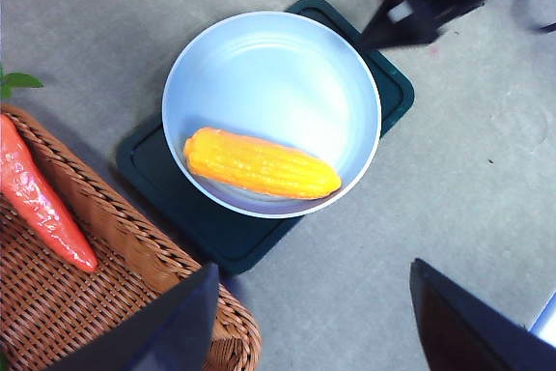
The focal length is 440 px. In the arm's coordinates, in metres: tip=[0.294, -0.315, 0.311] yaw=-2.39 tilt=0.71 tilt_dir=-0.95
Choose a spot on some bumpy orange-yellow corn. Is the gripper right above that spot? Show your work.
Bumpy orange-yellow corn: at (262, 163)
Going straight down, the gripper lands at: (284, 308)
Offset right in the image ≈ -0.023 m
Offset up in the image ≈ 0.119 m
Image right, in the arm's axes = (cos(yaw), sin(yaw)) = (cos(-2.39), sin(-2.39)) = (-0.731, -0.683)
Image up, in the arm's axes = (-sin(yaw), cos(yaw)) = (0.683, -0.731)
Move = offset right · image right + offset up · image up = -0.023 · (-0.731, -0.683) + 0.119 · (0.683, -0.731) = (0.098, -0.071) m
Goal = tip + move = (0.294, -0.315) + (0.098, -0.071) = (0.392, -0.386) m
Length of the move = √(0.098² + (-0.071)²) = 0.121 m
Lined up (within 0.02 m)? 0.121 ≥ 0.02, so no
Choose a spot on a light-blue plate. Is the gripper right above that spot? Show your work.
Light-blue plate: at (280, 70)
Going straight down, the gripper lands at: (284, 308)
Offset right in the image ≈ -0.009 m
Offset up in the image ≈ 0.232 m
Image right, in the arm's axes = (cos(yaw), sin(yaw)) = (cos(-2.39), sin(-2.39)) = (-0.731, -0.683)
Image up, in the arm's axes = (-sin(yaw), cos(yaw)) = (0.683, -0.731)
Move = offset right · image right + offset up · image up = -0.009 · (-0.731, -0.683) + 0.232 · (0.683, -0.731) = (0.165, -0.163) m
Goal = tip + move = (0.294, -0.315) + (0.165, -0.163) = (0.459, -0.478) m
Length of the move = √(0.165² + (-0.163)²) = 0.232 m
Lined up (within 0.02 m)? 0.232 ≥ 0.02, so no
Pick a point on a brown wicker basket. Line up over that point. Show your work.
Brown wicker basket: at (68, 312)
Going straight down, the gripper lands at: (284, 308)
Offset right in the image ≈ -0.175 m
Offset up in the image ≈ -0.002 m
Image right, in the arm's axes = (cos(yaw), sin(yaw)) = (cos(-2.39), sin(-2.39)) = (-0.731, -0.683)
Image up, in the arm's axes = (-sin(yaw), cos(yaw)) = (0.683, -0.731)
Move = offset right · image right + offset up · image up = -0.175 · (-0.731, -0.683) + (-0.002) · (0.683, -0.731) = (0.127, 0.121) m
Goal = tip + move = (0.294, -0.315) + (0.127, 0.121) = (0.421, -0.194) m
Length of the move = √(0.127² + 0.121²) = 0.175 m
Lined up before moving (within 0.02 m)? 0.175 ≥ 0.02, so no
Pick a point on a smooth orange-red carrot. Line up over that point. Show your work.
Smooth orange-red carrot: at (38, 206)
Going straight down, the gripper lands at: (284, 308)
Offset right in the image ≈ -0.191 m
Offset up in the image ≈ 0.073 m
Image right, in the arm's axes = (cos(yaw), sin(yaw)) = (cos(-2.39), sin(-2.39)) = (-0.731, -0.683)
Image up, in the arm's axes = (-sin(yaw), cos(yaw)) = (0.683, -0.731)
Move = offset right · image right + offset up · image up = -0.191 · (-0.731, -0.683) + 0.073 · (0.683, -0.731) = (0.189, 0.077) m
Goal = tip + move = (0.294, -0.315) + (0.189, 0.077) = (0.483, -0.238) m
Length of the move = √(0.189² + 0.077²) = 0.204 m
Lined up before moving (within 0.02 m)? 0.204 ≥ 0.02, so no
